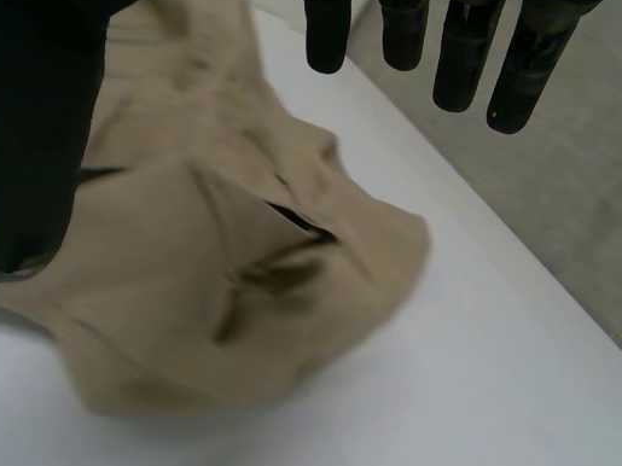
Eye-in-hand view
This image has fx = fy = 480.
### Which one is more in the foreground, the spot at (x=580, y=103) or the spot at (x=182, y=396)?
The spot at (x=182, y=396).

### Work out which of the spot at (x=533, y=283) and the spot at (x=546, y=111) is closer to the camera.
The spot at (x=533, y=283).

### What depth does the camera see the spot at (x=441, y=214) at? Answer in inches. Roughly is fine. Say it as you would aloud.
Twenty-three inches.

### please estimate depth for the spot at (x=13, y=332)
Answer in inches. Roughly is fine. Say it as you would aloud.
Eight inches.

### If I'm looking through this camera, how far away is the spot at (x=286, y=411)? Answer in inches. Roughly is fine. Say it as you would aloud.
Ten inches.

### What's the 3D distance the spot at (x=533, y=283) to the spot at (x=182, y=396)? Answer in inches. Roughly is fine. Say it as you would aloud.
Twenty inches.

### What is the Euclidean distance between the spot at (x=13, y=332) and the spot at (x=286, y=411)? Answer in inches. Roughly is fine. Say it as you would aloud.
Five inches.

